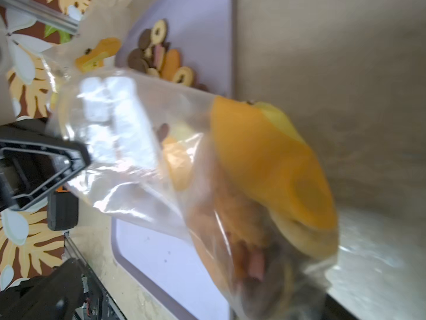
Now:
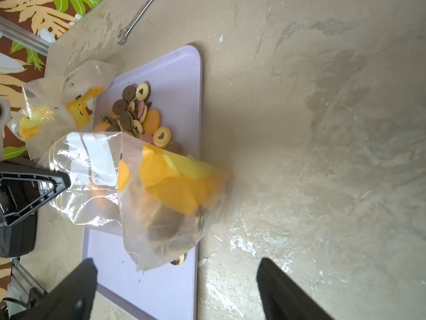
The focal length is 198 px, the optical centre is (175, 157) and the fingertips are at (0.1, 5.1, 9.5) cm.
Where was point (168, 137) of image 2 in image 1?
[190, 79]
